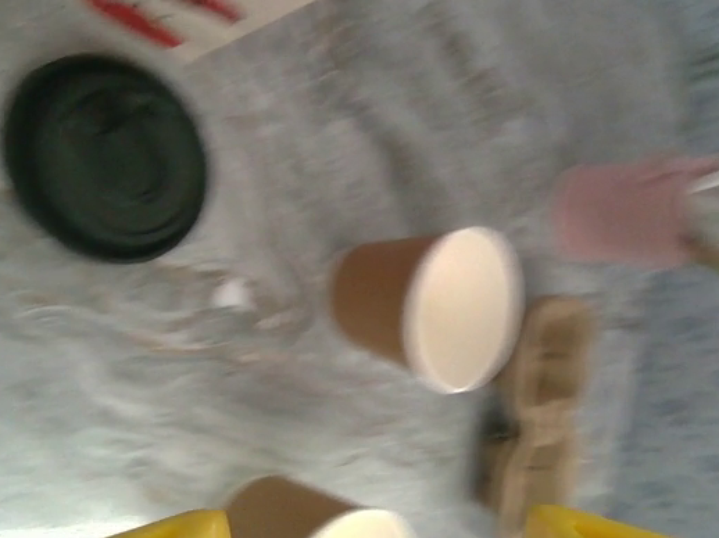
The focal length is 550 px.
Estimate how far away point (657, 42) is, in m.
0.602
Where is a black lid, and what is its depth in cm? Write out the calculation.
Pixel: (107, 167)
Edges: (75, 250), (135, 68)
Span in pixels = sqrt((135 - 75)**2 + (250 - 68)**2) = 192 px
Actual span ~ 8.4 cm
Distance = focal length * actual span / span in pixels = 550 * 8.4 / 192 = 24.1 cm
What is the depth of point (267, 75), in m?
0.291
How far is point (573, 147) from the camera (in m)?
0.515
